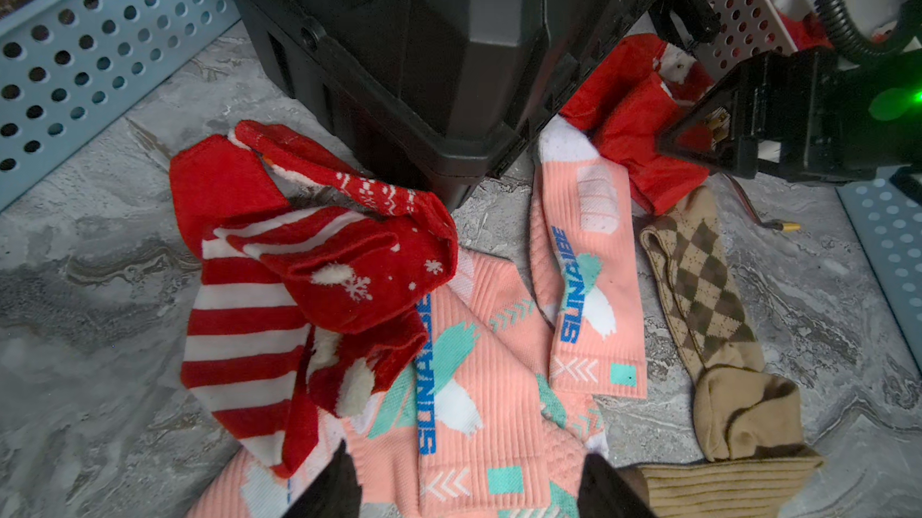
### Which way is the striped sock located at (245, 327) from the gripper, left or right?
left

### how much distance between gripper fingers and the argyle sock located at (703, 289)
around 31.1 cm

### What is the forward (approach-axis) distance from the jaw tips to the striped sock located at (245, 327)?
around 12.4 cm

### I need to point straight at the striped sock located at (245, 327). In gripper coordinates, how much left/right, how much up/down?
13.9 cm to the left / 4.4 cm down

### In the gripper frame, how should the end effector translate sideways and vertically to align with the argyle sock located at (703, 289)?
20.7 cm to the right / 7.3 cm down

